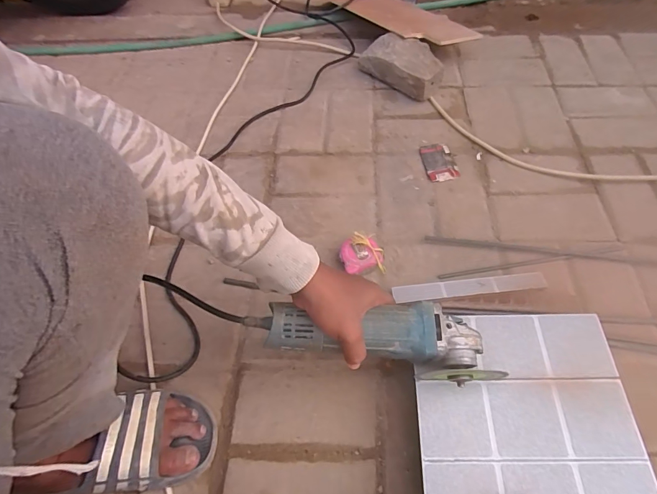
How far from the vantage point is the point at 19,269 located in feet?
0.700

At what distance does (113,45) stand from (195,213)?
3.360 ft

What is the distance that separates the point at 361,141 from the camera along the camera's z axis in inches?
31.66

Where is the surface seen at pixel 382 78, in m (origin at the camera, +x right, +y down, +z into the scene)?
(0.131, -0.408, 0.872)

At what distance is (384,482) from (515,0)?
4.135ft

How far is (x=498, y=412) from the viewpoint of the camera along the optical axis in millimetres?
443

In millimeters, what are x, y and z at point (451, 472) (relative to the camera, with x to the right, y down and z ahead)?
(138, 249, 421)

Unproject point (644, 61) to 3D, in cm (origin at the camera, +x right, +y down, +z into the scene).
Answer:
(81.9, -48.0, 87.6)

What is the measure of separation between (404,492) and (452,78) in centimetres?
84.7

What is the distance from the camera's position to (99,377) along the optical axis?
398 mm

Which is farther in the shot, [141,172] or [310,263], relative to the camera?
[310,263]

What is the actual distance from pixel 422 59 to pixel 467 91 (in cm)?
13.8

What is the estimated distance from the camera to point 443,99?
2.801 feet

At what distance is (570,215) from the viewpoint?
2.168 ft

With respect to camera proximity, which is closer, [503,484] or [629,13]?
[503,484]

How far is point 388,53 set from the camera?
83.1 centimetres

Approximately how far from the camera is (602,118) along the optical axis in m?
0.768

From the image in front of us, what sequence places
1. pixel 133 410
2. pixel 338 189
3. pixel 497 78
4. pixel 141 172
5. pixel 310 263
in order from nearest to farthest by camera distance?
pixel 141 172 → pixel 310 263 → pixel 133 410 → pixel 338 189 → pixel 497 78

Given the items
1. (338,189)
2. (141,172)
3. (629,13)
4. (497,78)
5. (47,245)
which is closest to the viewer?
(47,245)

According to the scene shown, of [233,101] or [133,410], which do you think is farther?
[233,101]

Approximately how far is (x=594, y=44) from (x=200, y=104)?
1053mm

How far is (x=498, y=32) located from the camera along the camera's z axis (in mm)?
968

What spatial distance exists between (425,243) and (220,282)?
14.27 inches
